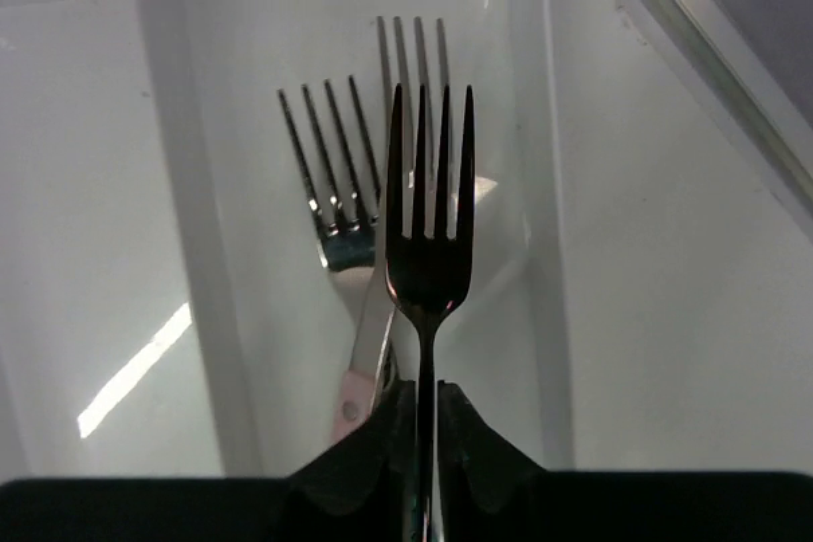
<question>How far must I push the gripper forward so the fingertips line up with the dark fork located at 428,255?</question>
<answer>2.3 cm</answer>
